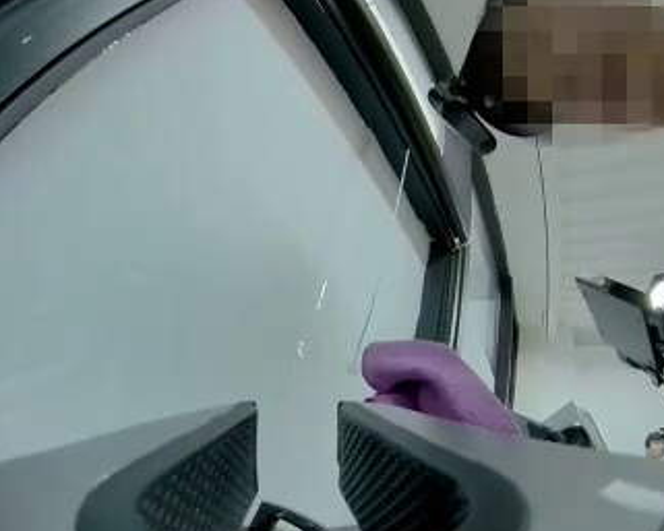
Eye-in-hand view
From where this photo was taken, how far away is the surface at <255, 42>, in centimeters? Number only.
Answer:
34.4
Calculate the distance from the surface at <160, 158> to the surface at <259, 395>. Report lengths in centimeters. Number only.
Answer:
27.9
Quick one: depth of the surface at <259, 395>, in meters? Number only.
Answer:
0.343
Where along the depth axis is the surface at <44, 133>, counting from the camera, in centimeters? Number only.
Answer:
16.6
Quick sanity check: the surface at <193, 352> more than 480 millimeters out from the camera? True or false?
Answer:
False
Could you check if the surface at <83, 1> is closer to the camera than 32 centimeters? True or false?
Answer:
True
